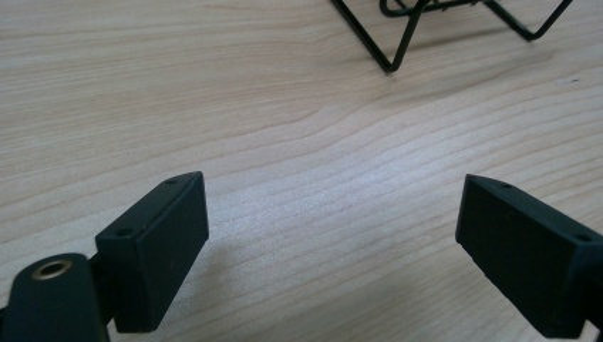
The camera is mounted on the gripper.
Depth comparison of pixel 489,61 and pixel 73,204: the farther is pixel 489,61.
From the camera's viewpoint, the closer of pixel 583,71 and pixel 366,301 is pixel 366,301.
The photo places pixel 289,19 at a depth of 184 mm.
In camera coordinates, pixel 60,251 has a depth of 106 mm.
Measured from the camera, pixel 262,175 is 128 mm away.
